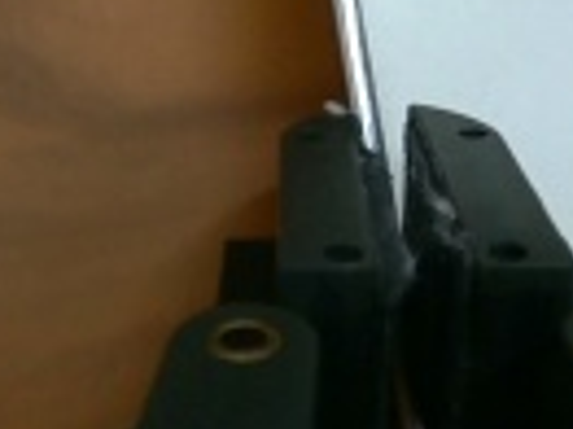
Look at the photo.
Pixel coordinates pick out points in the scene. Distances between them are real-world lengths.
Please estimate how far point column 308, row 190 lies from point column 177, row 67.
About 3.1 cm.
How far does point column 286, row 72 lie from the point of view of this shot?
Looks like 9.8 cm.
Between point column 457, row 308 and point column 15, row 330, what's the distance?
About 4.6 cm apart.
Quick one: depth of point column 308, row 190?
That's 8.3 cm.
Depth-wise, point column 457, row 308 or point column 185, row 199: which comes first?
Point column 457, row 308, by the look of it.
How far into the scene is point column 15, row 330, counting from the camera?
9.6 cm from the camera.
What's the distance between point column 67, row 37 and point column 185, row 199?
Around 2.2 cm.
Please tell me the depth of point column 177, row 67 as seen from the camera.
The camera is 10.6 cm from point column 177, row 67.
